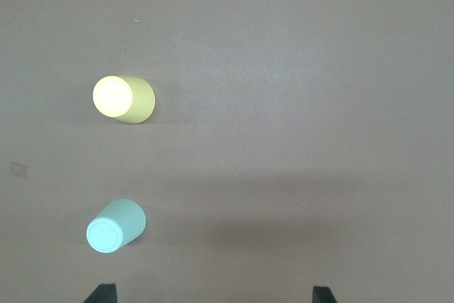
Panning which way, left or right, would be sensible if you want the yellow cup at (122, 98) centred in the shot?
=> left
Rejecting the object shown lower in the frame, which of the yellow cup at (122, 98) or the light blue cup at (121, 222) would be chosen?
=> the yellow cup
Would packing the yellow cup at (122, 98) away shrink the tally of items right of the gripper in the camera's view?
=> no
